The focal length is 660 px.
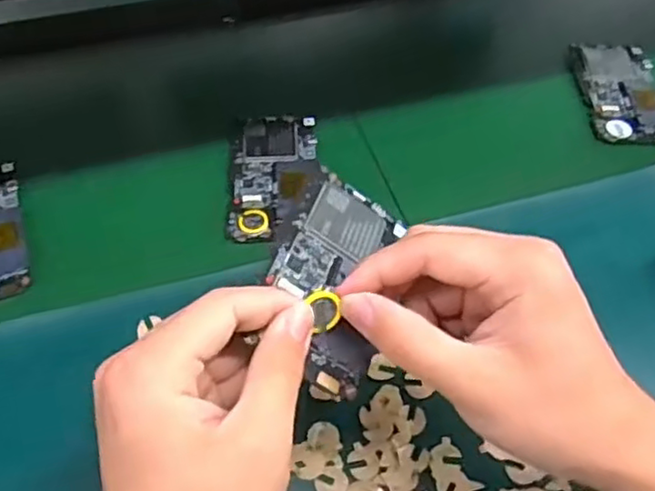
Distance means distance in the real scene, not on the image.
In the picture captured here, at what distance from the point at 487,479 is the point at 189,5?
560 mm

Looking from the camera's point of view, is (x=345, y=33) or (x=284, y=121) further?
(x=345, y=33)

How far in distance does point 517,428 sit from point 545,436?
0.45 inches

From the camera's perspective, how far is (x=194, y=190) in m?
0.506

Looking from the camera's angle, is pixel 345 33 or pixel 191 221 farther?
pixel 345 33

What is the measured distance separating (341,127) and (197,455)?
34.7 centimetres

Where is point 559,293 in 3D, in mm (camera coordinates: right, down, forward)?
(94, 19, 267)

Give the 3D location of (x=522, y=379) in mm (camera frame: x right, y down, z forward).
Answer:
(78, 54, 265)

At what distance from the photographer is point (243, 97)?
747 mm

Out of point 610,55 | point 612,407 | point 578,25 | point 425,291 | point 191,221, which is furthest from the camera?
point 578,25

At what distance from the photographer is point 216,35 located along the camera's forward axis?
2.351ft

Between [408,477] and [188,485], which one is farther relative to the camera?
[408,477]

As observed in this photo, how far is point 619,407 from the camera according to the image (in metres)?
0.268

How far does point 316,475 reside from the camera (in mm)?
356

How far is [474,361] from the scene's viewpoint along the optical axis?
0.269 metres

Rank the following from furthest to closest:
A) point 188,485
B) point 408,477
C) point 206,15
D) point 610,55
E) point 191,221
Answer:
1. point 206,15
2. point 610,55
3. point 191,221
4. point 408,477
5. point 188,485

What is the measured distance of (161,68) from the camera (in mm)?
716

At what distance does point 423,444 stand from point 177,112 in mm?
500

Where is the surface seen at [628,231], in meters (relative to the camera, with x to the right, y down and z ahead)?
(0.202, -0.009, 0.446)

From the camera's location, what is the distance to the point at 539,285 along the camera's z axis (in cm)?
26.4

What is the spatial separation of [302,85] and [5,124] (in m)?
0.318

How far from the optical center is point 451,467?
0.360 metres

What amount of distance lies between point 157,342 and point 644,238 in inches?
13.44
